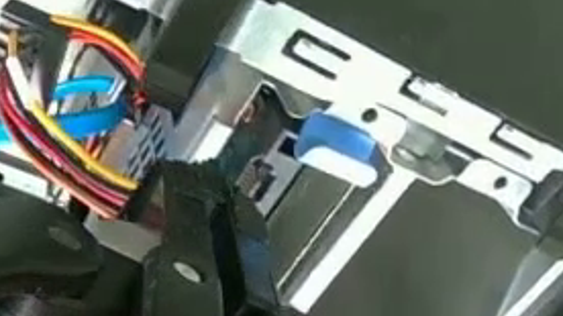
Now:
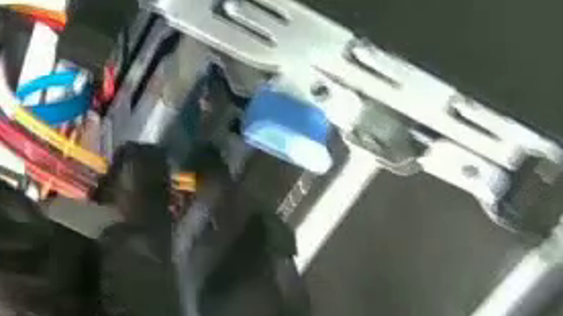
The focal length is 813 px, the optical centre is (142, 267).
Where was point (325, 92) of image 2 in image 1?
[373, 115]
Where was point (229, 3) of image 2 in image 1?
[298, 44]
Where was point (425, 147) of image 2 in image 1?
[463, 165]
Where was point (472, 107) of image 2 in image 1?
[509, 131]
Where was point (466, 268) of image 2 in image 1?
[485, 265]
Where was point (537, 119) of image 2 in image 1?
out of view
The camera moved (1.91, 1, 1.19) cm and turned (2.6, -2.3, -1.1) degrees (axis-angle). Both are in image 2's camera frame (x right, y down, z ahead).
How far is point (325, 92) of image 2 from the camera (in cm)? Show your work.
Match in image 1: (373, 115)
Lens distortion: small
Without the rotation = (373, 115) rotated by (-2.6, 2.3, 1.1) degrees = (409, 156)
Disparity in x = 409 - 325 = 84 px
Pixels from centre = 409 - 142 = 267 px
Depth = (focal length × move right - pixels from centre × move ahead) / disparity = (813 × 1.91 - 267 × 1.19) / 84 = (1552.83 - 317.73) / 84 = 1235.1 / 84 = 14.7 cm
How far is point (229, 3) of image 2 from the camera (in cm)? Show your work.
Match in image 1: (298, 44)
Lens distortion: small
Without the rotation = (298, 44) rotated by (-2.6, 2.3, 1.1) degrees = (334, 85)
Disparity in x = 334 - 229 = 105 px
Pixels from centre = 334 - 142 = 192 px
Depth = (focal length × move right - pixels from centre × move ahead) / disparity = (813 × 1.91 - 192 × 1.19) / 105 = (1552.83 - 228.48) / 105 = 1324.35 / 105 = 12.6 cm
